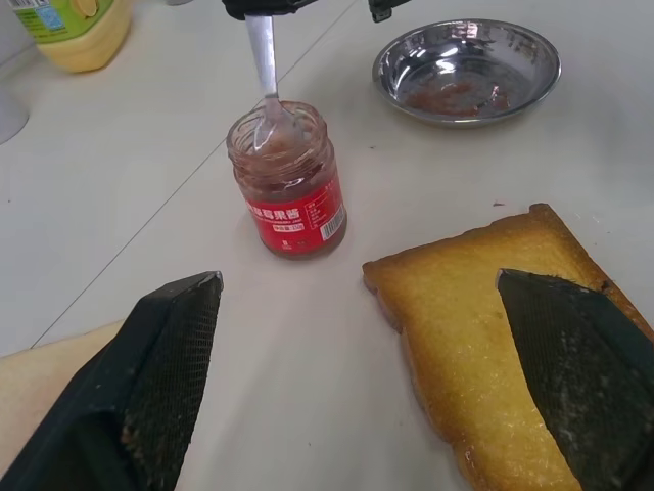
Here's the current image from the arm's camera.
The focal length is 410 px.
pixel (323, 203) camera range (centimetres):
22.6
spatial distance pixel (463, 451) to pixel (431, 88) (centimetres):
28.0
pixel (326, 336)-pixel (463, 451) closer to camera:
pixel (463, 451)
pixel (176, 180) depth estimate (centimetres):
32.0
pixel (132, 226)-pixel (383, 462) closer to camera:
pixel (383, 462)
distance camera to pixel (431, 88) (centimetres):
33.5
